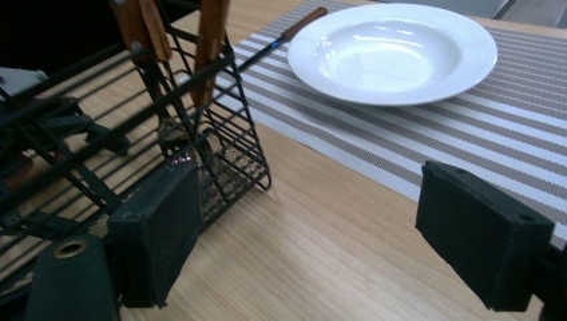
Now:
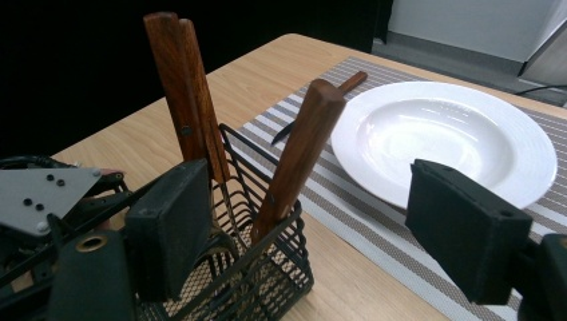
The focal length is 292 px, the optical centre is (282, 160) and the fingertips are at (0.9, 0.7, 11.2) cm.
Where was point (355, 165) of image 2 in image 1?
[310, 75]
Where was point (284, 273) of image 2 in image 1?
[237, 168]
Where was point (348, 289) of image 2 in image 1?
[306, 182]
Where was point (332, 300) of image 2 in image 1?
[291, 192]
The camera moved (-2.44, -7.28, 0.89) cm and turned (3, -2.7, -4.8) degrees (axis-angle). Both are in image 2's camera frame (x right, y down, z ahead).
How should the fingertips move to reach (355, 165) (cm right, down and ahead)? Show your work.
Match in image 1: (310, 75)
Lens distortion: small
With the camera's turn undone = (310, 75) rotated by (-3, 2.7, 4.8) degrees = (330, 94)
Parallax in y = 94 - 165 = -71 px
Pixels from centre = 94 - 160 = -66 px
Depth = (focal length * move down - pixels from centre * move ahead) / parallax = (292 * (-7.28) - (-66) * 0.89) / (-71) = (-2125.76 - (-58.74)) / (-71) = -2067.02 / (-71) = 29.1 cm
Right of the camera = (x - centre x) * depth / focal length = (355 - 282) * 29.1 / 292 = 7.3 cm
Down from the camera = (y - centre y) * depth / focal length = (165 - 160) * 29.1 / 292 = 0.5 cm
Offset = (right, down, depth) - fingertips = (7.3, 0.5, 29.1) - (0.9, 0.7, 11.2) = (6.4, -0.2, 17.9) cm
Between the fingers? no
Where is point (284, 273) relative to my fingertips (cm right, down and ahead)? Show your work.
Match in image 1: (237, 168)
Lens distortion: small
With the camera's turn undone = (237, 168) rotated by (-3, 2.7, 4.8) degrees = (250, 180)
Parallax in y = 180 - 273 = -93 px
Pixels from centre = 180 - 160 = 20 px
Depth = (focal length * move down - pixels from centre * move ahead) / parallax = (292 * (-7.28) - 20 * 0.89) / (-93) = (-2125.76 - 17.8) / (-93) = -2143.56 / (-93) = 23.0 cm
Right of the camera = (x - centre x) * depth / focal length = (284 - 282) * 23.0 / 292 = 0.2 cm
Down from the camera = (y - centre y) * depth / focal length = (273 - 160) * 23.0 / 292 = 8.9 cm
Offset = (right, down, depth) - fingertips = (0.2, 8.9, 23.0) - (0.9, 0.7, 11.2) = (-0.7, 8.2, 11.8) cm
Between the fingers? no
